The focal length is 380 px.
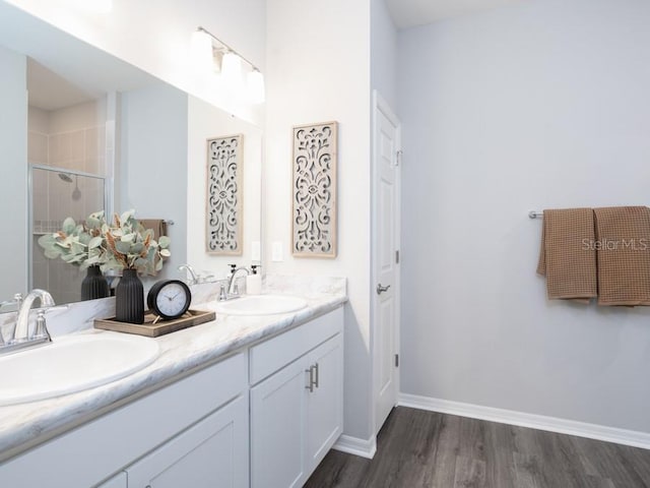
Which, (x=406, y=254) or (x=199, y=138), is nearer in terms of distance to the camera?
(x=199, y=138)

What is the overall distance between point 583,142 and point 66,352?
272 centimetres

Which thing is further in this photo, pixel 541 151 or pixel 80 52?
pixel 541 151

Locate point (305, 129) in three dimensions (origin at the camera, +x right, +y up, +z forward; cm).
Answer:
(-11, 65, 217)

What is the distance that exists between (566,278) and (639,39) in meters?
1.42

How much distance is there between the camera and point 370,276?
2045 mm

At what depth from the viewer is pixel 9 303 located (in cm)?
109

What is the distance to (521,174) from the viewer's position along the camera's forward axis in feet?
7.88

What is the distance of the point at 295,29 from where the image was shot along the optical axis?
2.23m

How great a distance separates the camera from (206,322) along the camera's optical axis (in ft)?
4.71

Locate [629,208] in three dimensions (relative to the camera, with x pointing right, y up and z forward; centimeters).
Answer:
(170, 20, 212)

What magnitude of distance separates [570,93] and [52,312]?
9.23 feet

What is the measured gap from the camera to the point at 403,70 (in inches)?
106

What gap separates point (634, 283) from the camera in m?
2.09

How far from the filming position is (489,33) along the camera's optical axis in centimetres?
247

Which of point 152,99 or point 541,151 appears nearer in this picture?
point 152,99

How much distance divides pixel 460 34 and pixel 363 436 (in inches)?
102

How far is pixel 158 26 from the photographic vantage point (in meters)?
1.59

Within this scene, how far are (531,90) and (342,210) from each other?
1451mm

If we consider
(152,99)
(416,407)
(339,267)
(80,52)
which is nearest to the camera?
(80,52)

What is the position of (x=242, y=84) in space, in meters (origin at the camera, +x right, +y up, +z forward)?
(-0.45, 0.87, 2.08)

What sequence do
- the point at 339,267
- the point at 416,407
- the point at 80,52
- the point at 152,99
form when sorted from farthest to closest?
the point at 416,407
the point at 339,267
the point at 152,99
the point at 80,52

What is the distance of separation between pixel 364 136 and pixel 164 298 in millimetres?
1298
